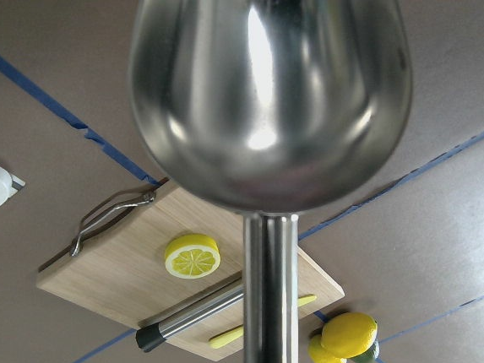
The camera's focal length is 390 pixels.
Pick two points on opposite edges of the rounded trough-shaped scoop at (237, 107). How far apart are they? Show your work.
Real size ≈ 7.2 cm
Edges: (133, 107), (408, 107)
Size in the image = 408 - 133 = 275 px
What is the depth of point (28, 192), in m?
0.36
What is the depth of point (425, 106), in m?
0.37
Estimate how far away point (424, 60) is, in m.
0.34
